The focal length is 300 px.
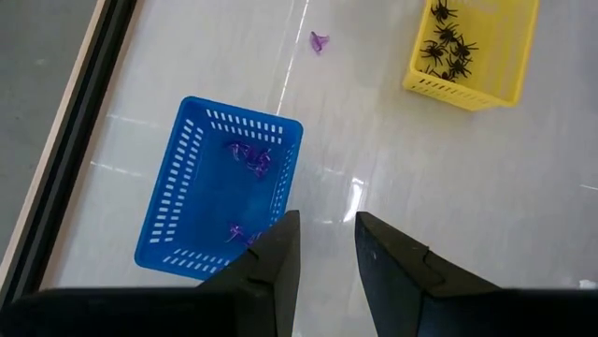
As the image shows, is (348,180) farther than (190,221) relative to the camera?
Yes

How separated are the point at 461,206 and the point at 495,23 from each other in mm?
222

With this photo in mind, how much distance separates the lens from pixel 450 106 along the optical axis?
0.35m

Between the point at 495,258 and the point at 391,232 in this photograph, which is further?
the point at 495,258

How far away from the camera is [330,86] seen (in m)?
0.34

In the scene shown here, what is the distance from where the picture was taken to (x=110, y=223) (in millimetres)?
308

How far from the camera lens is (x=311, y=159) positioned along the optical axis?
330 millimetres

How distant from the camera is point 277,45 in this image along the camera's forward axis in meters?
0.35

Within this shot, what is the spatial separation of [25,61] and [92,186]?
50.89 inches

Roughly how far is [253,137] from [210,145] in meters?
0.05

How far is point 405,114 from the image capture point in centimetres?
34.5

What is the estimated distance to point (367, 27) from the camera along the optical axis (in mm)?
358

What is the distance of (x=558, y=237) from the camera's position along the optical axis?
0.33 m

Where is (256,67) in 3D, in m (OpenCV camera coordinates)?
(-0.051, -0.117, 0.342)

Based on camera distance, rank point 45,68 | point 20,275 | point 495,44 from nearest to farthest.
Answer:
point 20,275 → point 495,44 → point 45,68

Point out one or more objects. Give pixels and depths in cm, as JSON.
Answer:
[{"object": "blue basket", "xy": [220, 191], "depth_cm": 31.5}]

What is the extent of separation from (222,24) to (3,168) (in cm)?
127.1

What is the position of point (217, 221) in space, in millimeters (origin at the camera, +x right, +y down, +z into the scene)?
(-87, 51, 311)
